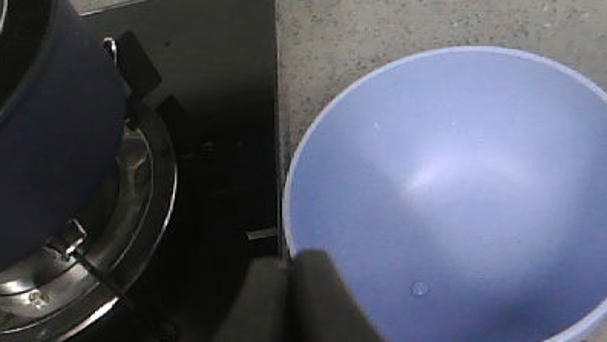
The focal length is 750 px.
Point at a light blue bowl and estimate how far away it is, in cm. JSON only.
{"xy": [472, 184], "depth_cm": 37.1}
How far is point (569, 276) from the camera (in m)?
0.323
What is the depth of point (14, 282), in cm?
40.5
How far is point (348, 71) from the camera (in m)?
0.465
